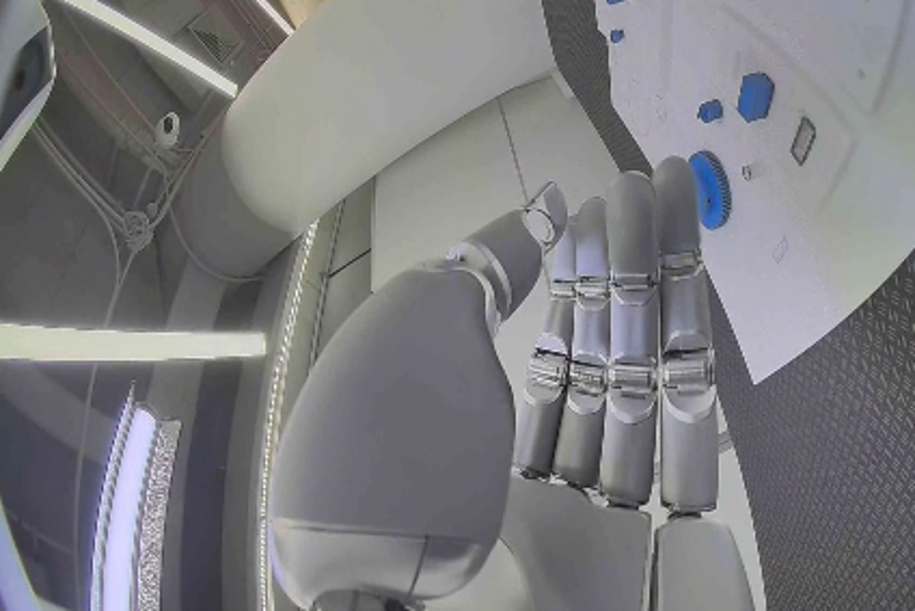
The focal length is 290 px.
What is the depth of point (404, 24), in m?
1.022
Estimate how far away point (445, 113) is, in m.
1.409
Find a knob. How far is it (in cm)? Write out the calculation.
Position in the image: (708, 191)
Edge pixels: (706, 152), (719, 227)
Size in the image = √((719 - 706)² + (227 - 152)²) = 76 px
True size ≈ 5.4 cm
Depth = focal length × true size / size in the image = 290 × 5.4 / 76 = 20.6 cm
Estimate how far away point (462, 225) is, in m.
1.330
